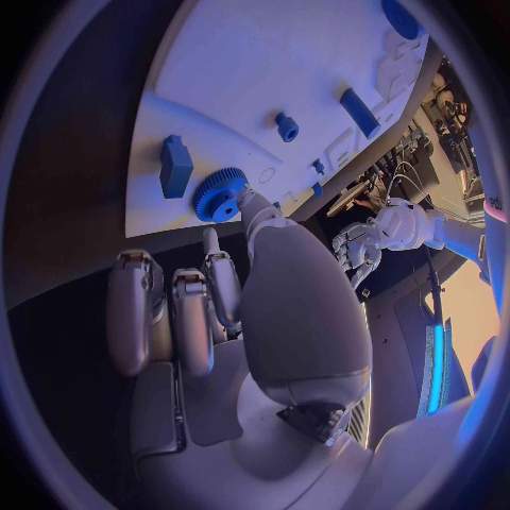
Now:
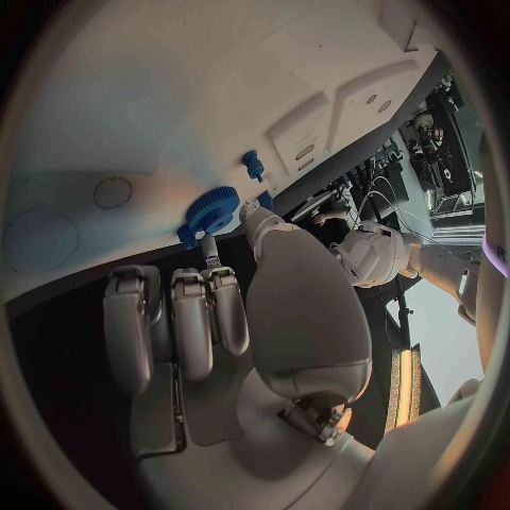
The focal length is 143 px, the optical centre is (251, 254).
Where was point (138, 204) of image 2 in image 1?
[267, 184]
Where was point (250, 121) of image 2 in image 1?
[320, 147]
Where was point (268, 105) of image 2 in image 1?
[328, 139]
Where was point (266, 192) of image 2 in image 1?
[318, 183]
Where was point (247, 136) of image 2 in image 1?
[317, 153]
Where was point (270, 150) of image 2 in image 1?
[325, 158]
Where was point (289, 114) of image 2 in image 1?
[335, 140]
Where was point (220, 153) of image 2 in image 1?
[305, 161]
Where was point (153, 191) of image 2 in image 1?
[276, 178]
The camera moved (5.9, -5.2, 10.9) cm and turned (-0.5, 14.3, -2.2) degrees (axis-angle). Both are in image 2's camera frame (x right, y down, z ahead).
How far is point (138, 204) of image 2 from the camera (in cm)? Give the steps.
In image 1: (267, 184)
Lens distortion: too large to triangulate
Depth ≈ 8.2 cm
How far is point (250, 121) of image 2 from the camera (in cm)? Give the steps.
In image 1: (320, 147)
Lens distortion: too large to triangulate
Depth ≈ 7.7 cm
